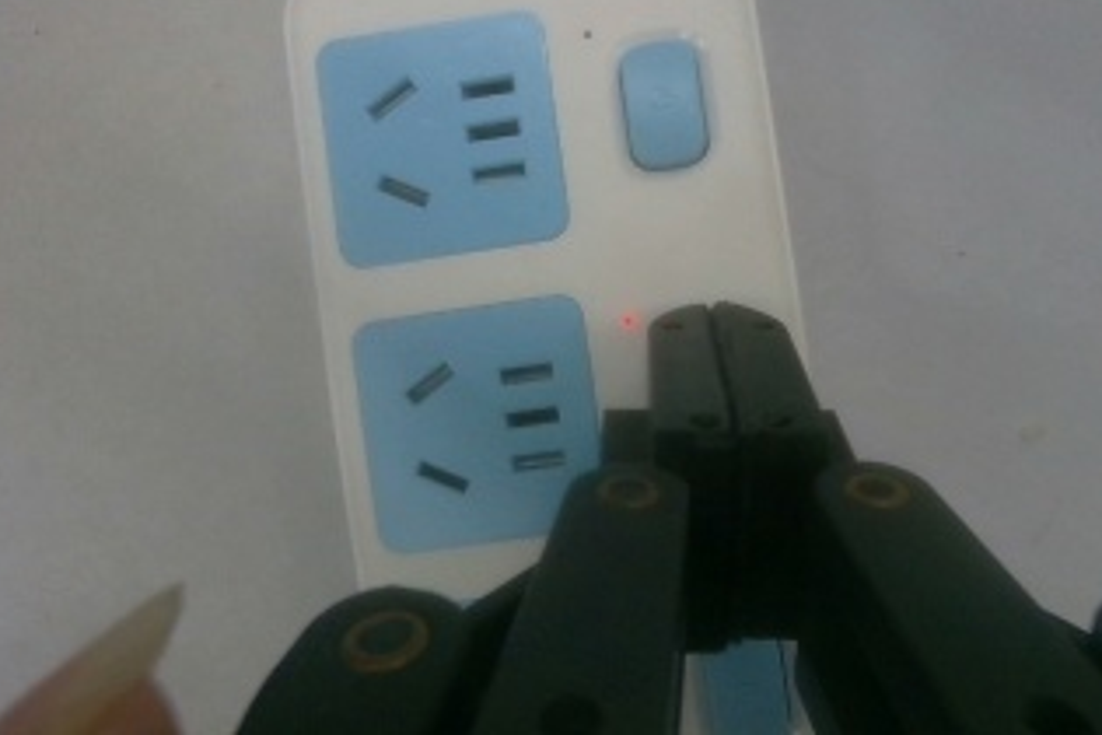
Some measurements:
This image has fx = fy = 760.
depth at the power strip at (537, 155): 0.11 metres
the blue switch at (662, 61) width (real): 0.01 metres
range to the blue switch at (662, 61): 0.11 metres
